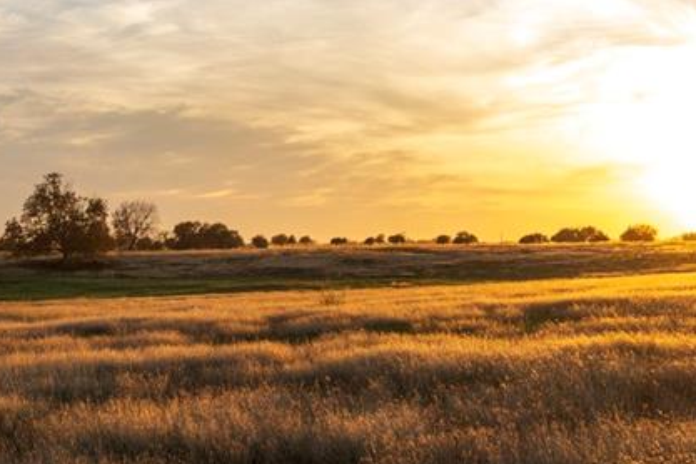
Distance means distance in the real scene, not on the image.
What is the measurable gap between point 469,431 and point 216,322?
48.3ft

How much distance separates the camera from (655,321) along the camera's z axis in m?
19.4

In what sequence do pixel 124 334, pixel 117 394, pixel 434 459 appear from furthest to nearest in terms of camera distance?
pixel 124 334 → pixel 117 394 → pixel 434 459

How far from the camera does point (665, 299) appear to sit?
25.4 m

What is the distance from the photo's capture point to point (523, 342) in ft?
53.2

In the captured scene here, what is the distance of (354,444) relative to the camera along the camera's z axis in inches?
316

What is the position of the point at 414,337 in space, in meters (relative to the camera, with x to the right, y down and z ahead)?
(1.11, 1.94, 18.11)

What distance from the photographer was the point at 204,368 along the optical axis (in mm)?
13890

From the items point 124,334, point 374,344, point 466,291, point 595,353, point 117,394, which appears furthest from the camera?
point 466,291

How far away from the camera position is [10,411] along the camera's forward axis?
32.8 ft

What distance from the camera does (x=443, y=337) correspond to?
17624 millimetres

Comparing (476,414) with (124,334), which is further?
(124,334)

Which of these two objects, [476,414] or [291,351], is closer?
[476,414]

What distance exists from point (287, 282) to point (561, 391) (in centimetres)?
6031

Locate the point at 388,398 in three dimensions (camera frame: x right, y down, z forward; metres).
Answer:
(0.37, 1.82, 10.79)

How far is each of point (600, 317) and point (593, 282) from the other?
1997cm

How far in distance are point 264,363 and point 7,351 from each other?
20.3ft

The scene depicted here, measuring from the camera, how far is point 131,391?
1181 centimetres

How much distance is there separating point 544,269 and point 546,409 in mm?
69880

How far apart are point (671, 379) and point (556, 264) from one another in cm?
7277

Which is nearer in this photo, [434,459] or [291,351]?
[434,459]

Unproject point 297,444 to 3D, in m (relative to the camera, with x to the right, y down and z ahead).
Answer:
(-0.46, 1.78, 8.07)

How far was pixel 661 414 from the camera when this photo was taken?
31.3 feet
